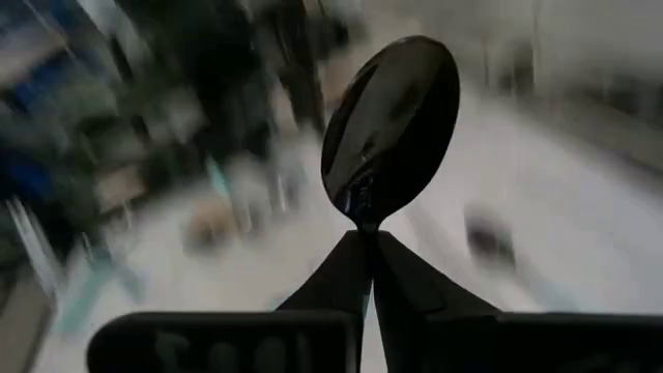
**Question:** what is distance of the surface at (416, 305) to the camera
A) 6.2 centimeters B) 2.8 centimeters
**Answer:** A

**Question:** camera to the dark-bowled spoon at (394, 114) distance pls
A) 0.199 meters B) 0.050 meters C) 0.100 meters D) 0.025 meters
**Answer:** C

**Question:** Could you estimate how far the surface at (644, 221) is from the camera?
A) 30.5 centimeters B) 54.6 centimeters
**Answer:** A

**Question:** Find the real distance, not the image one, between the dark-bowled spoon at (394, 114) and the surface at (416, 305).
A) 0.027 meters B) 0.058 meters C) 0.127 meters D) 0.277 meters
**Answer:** B

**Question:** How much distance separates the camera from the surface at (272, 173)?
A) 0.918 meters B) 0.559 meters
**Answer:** B

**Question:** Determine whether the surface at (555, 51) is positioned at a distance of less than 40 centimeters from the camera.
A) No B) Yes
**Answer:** A

